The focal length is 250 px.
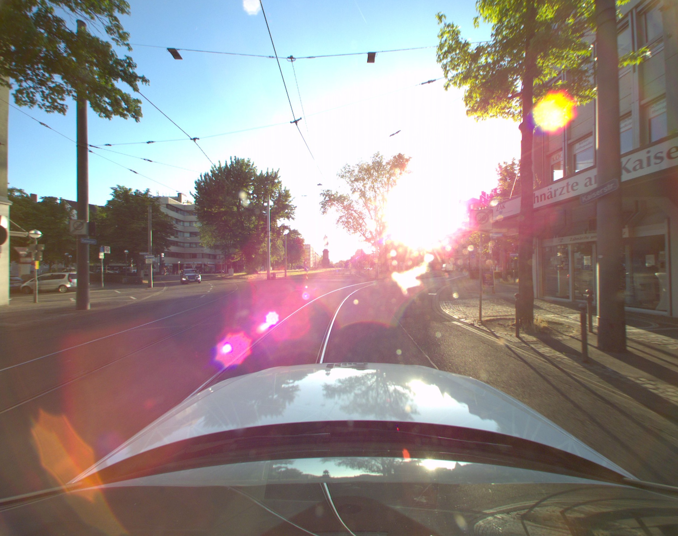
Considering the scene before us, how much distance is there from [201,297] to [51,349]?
30.8 feet

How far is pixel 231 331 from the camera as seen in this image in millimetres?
6215

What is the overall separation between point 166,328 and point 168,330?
36 cm

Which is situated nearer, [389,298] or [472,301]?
[472,301]

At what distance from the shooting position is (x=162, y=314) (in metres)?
8.62

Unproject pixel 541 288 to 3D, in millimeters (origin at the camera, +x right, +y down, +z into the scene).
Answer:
(8628, 920, 11060)

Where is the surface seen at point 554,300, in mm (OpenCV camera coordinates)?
(8435, 1358, 10142)

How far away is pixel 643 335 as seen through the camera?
5.22 m

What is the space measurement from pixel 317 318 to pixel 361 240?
1813 inches

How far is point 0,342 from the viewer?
230 inches

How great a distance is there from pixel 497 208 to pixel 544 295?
14.5 ft

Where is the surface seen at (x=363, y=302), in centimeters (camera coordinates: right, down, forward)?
(90, 158, 1124)

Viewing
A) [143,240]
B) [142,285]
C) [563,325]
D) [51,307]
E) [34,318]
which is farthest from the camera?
[143,240]

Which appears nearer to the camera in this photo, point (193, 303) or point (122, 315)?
point (122, 315)

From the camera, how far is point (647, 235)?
7.53 metres

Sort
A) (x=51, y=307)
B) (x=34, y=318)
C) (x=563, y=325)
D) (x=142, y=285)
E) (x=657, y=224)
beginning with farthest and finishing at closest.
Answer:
(x=142, y=285) → (x=51, y=307) → (x=34, y=318) → (x=657, y=224) → (x=563, y=325)

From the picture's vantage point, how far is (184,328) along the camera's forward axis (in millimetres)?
6564

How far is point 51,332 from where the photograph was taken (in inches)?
263

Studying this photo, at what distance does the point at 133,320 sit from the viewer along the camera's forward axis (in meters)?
7.91

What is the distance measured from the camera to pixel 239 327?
261 inches

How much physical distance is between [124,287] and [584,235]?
33.4 m

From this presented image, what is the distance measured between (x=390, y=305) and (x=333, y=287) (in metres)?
10.4

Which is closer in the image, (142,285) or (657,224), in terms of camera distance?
(657,224)
